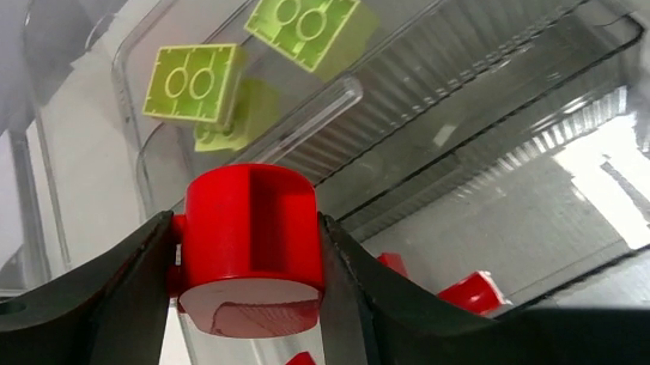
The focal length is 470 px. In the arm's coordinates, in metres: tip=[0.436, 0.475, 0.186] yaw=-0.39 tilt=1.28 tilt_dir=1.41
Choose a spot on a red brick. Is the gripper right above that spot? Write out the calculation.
Red brick: pixel (249, 220)
Going straight down, the gripper lands at: (247, 225)
Gap right in the image ≈ 0.019 m
Gap up in the image ≈ -0.004 m
Image right, in the arm's axes = (cos(yaw), sin(yaw)) = (cos(-0.39), sin(-0.39)) = (0.925, -0.380)
Image up, in the arm's axes = (-sin(yaw), cos(yaw)) = (0.380, 0.925)
Move = gap right × image right + gap up × image up = 0.019 × (0.925, -0.380) + (-0.004) × (0.380, 0.925) = (0.016, -0.011) m
New position = tip + move = (0.436, 0.475) + (0.016, -0.011) = (0.452, 0.464) m
Distance to move = √(0.016² + (-0.011)²) = 0.019 m
Lined up (within 0.02 m)? 0.019 < 0.02, so yes
